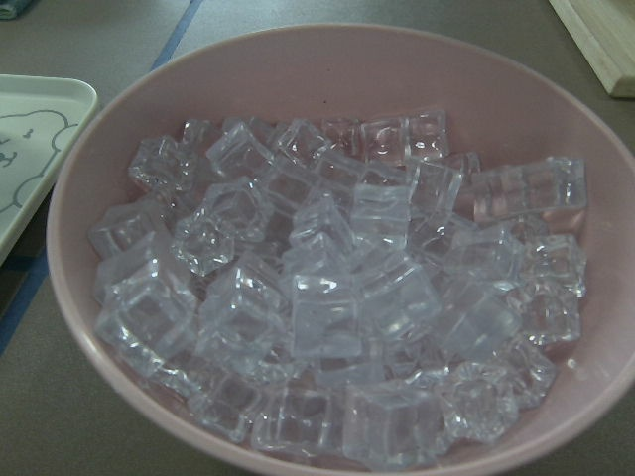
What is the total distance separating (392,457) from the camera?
13.1cm

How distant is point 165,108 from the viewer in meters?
0.206

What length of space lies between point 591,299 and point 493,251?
3.7 cm

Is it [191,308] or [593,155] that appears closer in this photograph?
[191,308]

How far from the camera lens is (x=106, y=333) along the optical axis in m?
0.135

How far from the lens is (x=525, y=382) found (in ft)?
0.503

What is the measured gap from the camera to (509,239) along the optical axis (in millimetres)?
181

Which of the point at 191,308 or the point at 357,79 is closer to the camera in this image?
the point at 191,308

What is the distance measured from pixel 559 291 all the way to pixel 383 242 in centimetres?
6.8

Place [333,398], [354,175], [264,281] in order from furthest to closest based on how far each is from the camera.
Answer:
[354,175] > [264,281] > [333,398]

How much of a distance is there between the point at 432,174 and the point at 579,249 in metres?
0.069

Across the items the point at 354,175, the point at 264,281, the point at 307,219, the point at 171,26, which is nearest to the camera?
the point at 264,281

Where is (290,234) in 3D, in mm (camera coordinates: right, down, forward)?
(-12, -3, 205)

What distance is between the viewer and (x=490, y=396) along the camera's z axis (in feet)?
0.492

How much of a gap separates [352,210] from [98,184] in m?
0.103

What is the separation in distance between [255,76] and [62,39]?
27.0cm

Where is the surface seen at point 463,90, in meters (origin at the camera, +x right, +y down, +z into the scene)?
(0.067, -0.069, 0.212)

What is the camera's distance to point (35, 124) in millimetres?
316

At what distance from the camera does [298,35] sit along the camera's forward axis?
0.218 m

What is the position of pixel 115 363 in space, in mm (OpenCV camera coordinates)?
(-57, 35, 130)

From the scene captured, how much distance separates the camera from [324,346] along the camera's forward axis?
0.528ft

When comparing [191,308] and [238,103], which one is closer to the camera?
[191,308]

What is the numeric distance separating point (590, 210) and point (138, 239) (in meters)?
0.175
